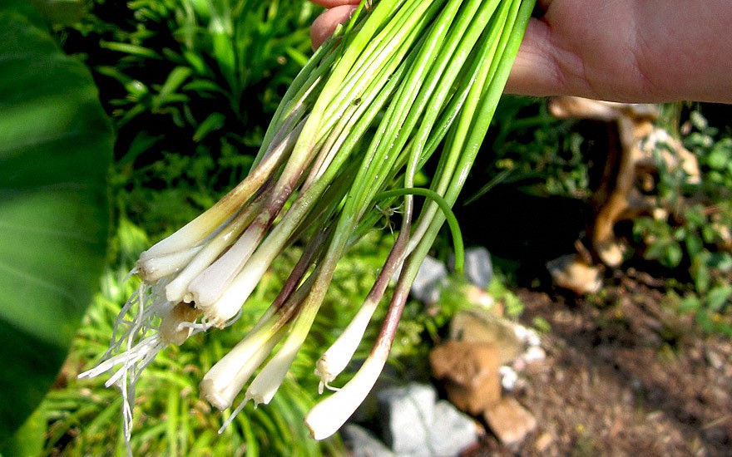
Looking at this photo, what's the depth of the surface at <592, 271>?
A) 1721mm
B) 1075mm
B
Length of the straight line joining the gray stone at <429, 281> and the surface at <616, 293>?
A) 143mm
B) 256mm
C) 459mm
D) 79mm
B
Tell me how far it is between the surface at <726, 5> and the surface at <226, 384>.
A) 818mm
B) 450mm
B
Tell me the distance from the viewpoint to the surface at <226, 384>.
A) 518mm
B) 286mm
A
